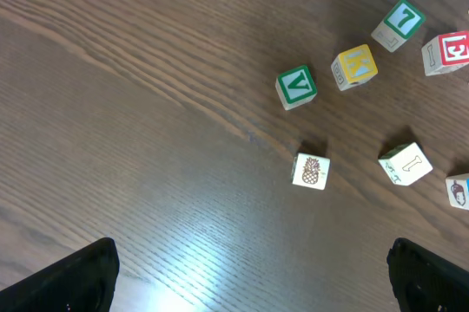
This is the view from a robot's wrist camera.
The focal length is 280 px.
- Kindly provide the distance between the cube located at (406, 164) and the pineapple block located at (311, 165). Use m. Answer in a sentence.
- A straight line from the cube located at (406, 164) to the pineapple block located at (311, 165) would be 0.087 metres long.
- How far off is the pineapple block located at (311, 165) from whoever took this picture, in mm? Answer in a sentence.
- Seen from the camera, the pineapple block located at (311, 165) lies at a depth of 262 millimetres.
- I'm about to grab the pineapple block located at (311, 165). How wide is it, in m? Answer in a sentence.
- A gripper closing on the pineapple block located at (311, 165) needs an opening of about 0.032 metres.
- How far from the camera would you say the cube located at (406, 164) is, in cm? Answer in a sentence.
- The cube located at (406, 164) sits 25.9 centimetres from the camera.
